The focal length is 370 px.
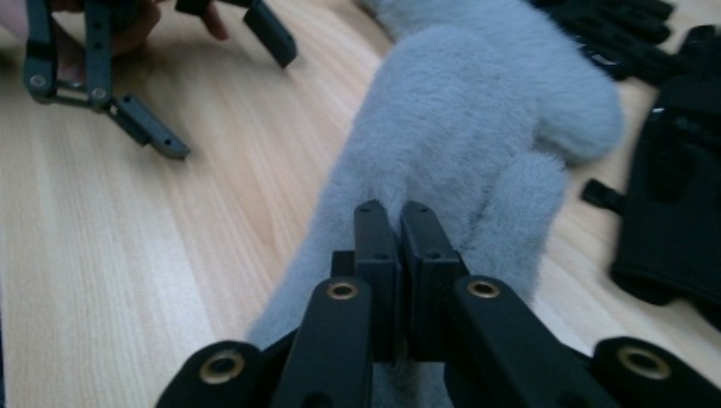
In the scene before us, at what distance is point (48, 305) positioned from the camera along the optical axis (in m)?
0.168

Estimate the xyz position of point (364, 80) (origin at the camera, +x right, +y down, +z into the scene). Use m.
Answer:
(0.003, -0.081, 0.243)

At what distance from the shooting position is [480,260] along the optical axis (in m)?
0.128

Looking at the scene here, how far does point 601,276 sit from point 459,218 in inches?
3.38

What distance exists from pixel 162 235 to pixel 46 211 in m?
0.068

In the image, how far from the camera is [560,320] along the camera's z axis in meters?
0.160

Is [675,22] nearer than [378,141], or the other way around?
[378,141]

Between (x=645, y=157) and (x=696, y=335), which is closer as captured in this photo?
(x=696, y=335)

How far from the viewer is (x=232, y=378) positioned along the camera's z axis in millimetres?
53

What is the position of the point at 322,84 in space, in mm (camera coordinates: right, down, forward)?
(-25, -79, 243)

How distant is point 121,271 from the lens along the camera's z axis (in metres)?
0.176

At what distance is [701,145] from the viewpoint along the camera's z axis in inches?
7.74

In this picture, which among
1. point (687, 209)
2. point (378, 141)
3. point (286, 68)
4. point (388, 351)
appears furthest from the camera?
point (286, 68)

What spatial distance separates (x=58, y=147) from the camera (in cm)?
21.9

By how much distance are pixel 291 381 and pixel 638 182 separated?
0.202 meters

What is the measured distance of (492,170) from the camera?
146 mm

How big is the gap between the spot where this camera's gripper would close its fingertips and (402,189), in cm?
1.9

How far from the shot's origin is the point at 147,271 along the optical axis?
176mm

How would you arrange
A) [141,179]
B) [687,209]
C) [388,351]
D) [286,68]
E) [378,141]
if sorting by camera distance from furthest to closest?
[286,68] > [141,179] > [687,209] > [378,141] > [388,351]

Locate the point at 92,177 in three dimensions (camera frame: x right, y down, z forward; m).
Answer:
(-0.150, -0.015, 0.206)

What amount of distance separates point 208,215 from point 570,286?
0.179m

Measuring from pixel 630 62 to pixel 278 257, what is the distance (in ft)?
0.795

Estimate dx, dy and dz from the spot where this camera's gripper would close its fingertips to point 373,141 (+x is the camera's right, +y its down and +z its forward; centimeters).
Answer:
(-0.4, -3.0, 2.9)

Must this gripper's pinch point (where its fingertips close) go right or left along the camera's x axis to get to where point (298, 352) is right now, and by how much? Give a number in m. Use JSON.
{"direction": "left", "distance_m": 0.018}

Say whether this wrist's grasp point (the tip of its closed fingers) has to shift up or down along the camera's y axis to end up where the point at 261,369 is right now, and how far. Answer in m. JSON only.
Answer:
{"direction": "down", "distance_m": 0.019}

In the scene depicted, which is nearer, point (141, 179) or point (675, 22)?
point (141, 179)

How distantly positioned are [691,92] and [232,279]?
0.267 metres
